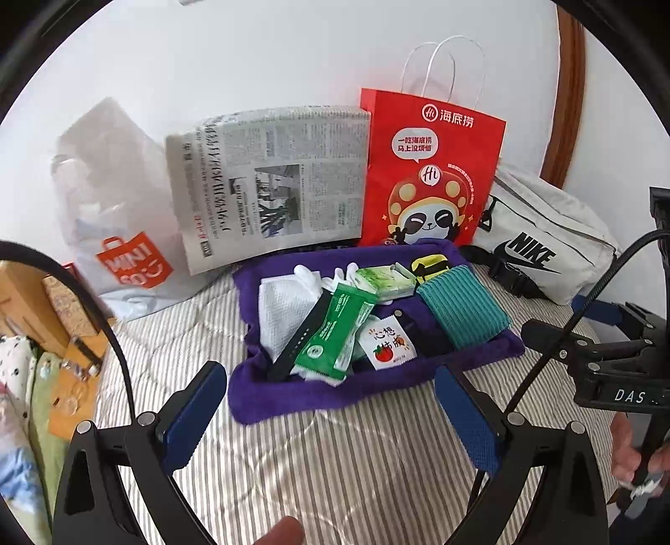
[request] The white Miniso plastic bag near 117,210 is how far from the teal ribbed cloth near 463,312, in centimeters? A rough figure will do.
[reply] 43 cm.
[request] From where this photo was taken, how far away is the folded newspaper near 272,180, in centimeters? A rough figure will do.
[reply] 32 cm.
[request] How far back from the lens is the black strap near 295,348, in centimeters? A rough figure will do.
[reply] 28 cm.
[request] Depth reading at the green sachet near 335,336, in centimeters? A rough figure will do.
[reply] 28 cm.
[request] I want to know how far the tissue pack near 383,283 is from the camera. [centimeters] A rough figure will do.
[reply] 34 cm.
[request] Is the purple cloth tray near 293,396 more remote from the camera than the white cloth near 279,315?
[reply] No.
